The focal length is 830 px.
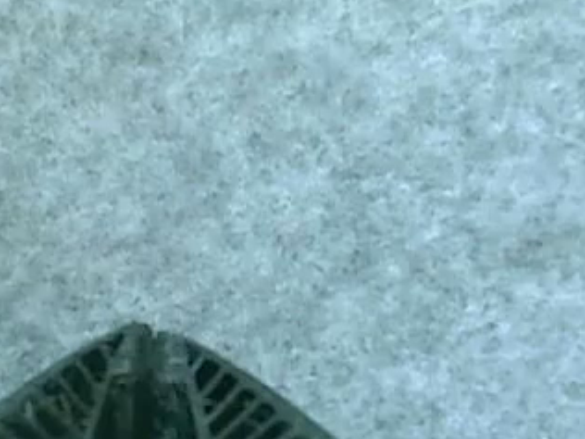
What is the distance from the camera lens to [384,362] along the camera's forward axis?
5.65 inches

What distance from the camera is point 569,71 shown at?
0.15 m

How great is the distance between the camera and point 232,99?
0.15 metres

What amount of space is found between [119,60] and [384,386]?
76 mm

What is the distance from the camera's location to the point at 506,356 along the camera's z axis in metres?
0.14

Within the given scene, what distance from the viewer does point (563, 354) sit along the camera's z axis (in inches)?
5.65

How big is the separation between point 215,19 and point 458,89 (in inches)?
1.83

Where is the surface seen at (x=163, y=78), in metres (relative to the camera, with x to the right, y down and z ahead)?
(-0.024, -0.026, 0.154)

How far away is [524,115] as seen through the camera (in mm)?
152

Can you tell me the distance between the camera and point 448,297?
0.14 meters

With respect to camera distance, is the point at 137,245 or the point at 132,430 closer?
the point at 132,430

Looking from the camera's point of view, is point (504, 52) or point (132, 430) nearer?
point (132, 430)

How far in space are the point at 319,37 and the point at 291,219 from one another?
1.36 inches

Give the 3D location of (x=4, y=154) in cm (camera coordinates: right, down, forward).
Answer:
(-5.4, -1.2, 15.2)

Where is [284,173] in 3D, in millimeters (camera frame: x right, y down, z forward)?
(-1, -8, 150)

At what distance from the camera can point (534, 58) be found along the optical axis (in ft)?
0.50

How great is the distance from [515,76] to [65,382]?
0.10 meters

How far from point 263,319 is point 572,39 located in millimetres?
74

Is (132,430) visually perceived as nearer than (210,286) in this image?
Yes

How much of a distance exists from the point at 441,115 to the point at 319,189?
0.084ft

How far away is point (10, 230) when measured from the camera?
149mm
